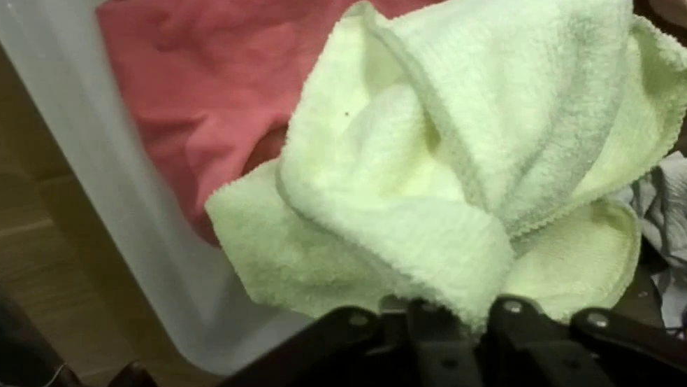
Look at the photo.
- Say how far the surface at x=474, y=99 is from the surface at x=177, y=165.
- The distance is about 20.1 cm.
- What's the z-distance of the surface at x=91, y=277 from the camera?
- The depth is 40.9 cm.
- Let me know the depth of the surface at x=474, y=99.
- Maybe 13.0 cm.
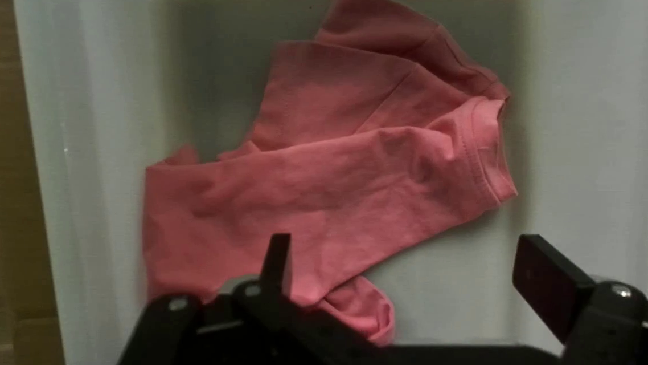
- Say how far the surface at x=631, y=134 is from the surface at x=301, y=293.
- The distance is about 18.7 cm.
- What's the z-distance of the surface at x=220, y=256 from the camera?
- The depth is 23.0 cm.
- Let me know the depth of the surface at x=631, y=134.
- Maybe 18.8 cm.
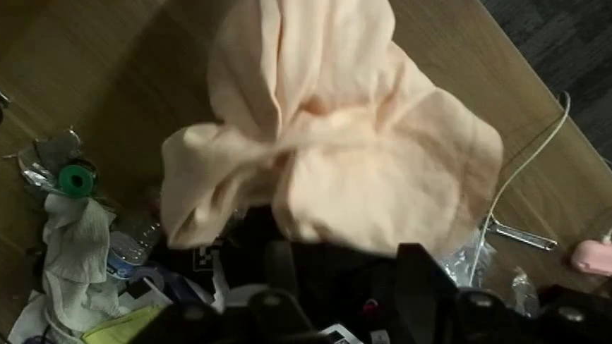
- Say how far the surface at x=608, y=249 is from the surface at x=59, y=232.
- The distance is about 80.8 cm.
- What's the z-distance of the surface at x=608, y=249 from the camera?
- The depth is 81.0 cm.
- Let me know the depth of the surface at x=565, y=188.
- Maybe 79.8 cm.
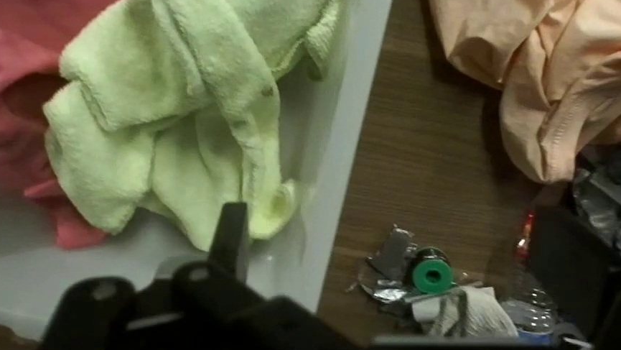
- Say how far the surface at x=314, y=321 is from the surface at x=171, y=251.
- The distance is about 30.0 cm.
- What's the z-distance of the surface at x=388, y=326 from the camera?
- The depth is 71.9 cm.
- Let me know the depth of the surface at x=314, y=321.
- Maybe 9.3 cm.
